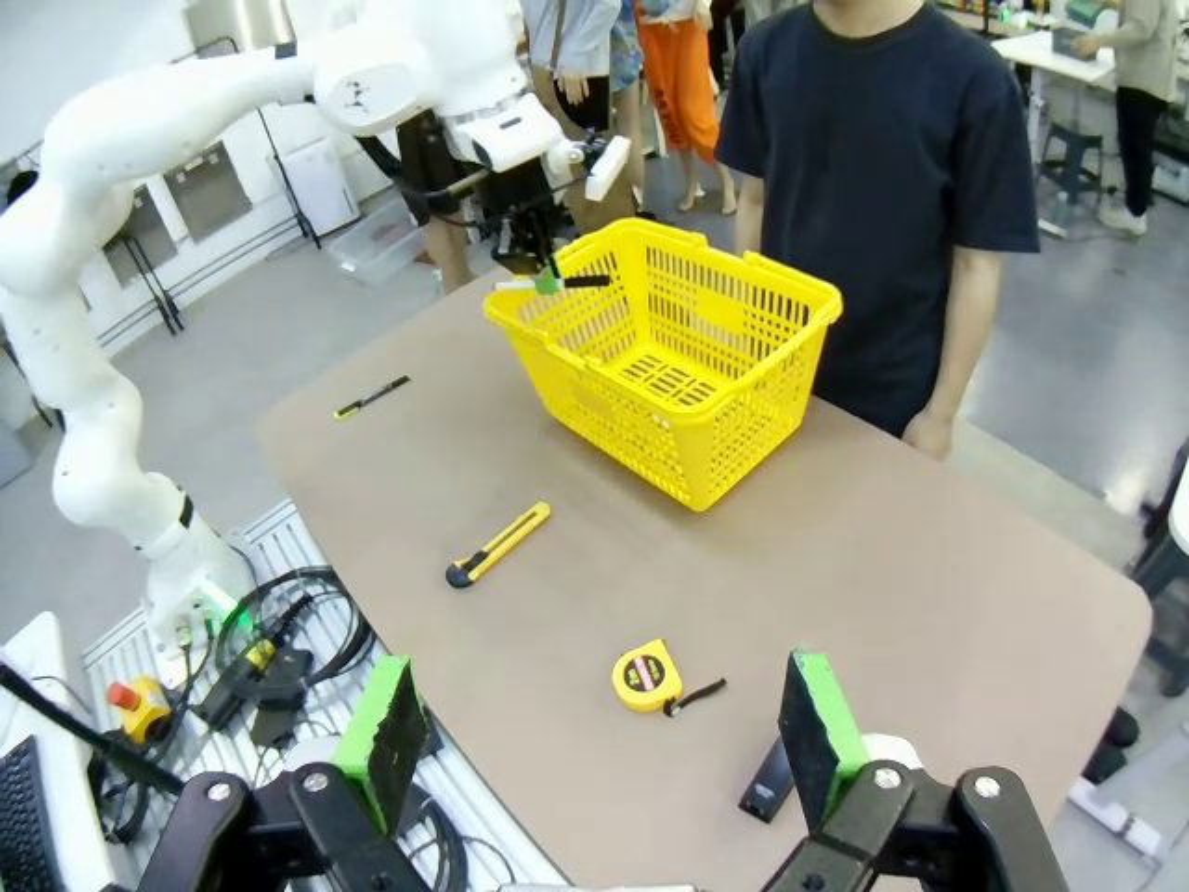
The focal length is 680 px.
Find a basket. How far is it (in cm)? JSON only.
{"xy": [682, 363], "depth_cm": 91.5}
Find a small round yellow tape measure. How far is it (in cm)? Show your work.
Location: (645, 679)
Endpoints: (617, 694), (674, 665)
Apparent size = sqrt((674 - 617)^2 + (694 - 665)^2) = 64 px
Physical size ≈ 5.8 cm
Distance = focal length * physical size / apparent size = 680 * 5.8 / 64 = 61.6 cm
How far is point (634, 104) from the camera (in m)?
2.546
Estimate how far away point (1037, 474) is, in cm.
177.8
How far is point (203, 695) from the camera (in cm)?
81.9
